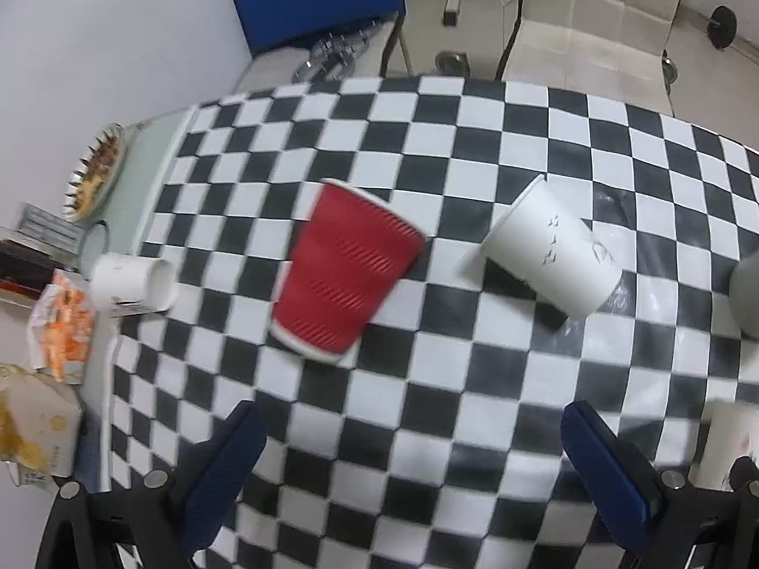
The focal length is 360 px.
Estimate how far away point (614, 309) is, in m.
0.264
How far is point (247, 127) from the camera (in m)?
0.357
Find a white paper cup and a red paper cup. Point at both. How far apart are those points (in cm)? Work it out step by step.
White paper cup: at (544, 246), depth ≈ 22.8 cm
Red paper cup: at (353, 251), depth ≈ 23.0 cm
Difference in the image plane ≈ 12.7 cm
Depth difference = 23.0 − 22.8 = 0.2 cm
Straight-line distance = √(difference in the image plane² + depth difference²) = √(12.7² + 0.2²) = 12.7 cm
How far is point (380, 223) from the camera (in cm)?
22.7
